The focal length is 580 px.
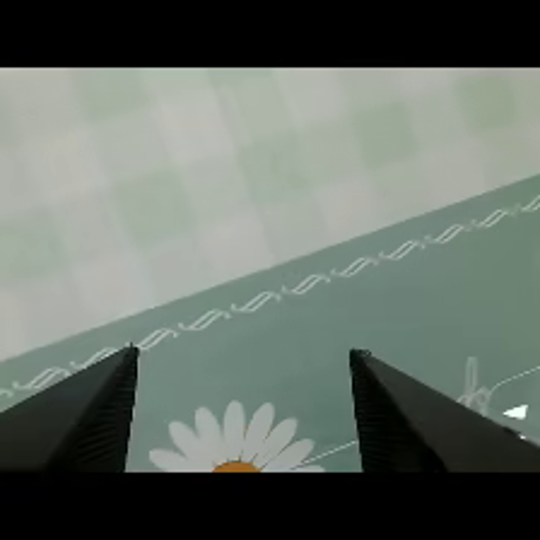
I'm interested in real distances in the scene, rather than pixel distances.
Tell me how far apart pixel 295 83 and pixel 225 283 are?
0.131m

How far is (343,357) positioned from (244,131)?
0.518ft

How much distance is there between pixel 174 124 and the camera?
1.129ft

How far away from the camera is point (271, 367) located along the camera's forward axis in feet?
1.215

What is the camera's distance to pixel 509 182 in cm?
39.3

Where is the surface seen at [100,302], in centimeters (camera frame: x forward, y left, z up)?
(34.6, 9.0, -1.4)

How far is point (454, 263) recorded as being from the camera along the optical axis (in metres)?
0.389

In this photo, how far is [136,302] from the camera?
13.78 inches

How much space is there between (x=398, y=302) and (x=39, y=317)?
0.226 m

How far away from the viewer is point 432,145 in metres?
0.380

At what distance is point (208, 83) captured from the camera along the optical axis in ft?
1.136

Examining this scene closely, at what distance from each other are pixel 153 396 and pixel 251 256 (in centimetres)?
10.6

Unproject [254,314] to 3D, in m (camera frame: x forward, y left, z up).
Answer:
(0.365, -0.002, -0.022)

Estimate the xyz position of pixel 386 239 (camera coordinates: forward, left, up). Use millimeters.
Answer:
(378, -88, 26)

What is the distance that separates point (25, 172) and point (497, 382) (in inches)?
13.22

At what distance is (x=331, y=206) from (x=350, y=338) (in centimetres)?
8.7

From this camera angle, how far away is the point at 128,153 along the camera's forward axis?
1.116ft

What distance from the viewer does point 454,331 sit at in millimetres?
392
